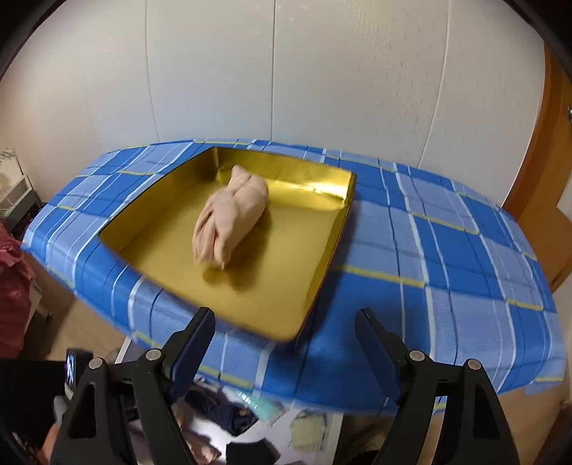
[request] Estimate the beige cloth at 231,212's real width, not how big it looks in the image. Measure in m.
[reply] 0.062m
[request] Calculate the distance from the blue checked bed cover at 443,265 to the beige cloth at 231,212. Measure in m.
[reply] 0.296m
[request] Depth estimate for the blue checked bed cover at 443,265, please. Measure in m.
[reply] 0.255m
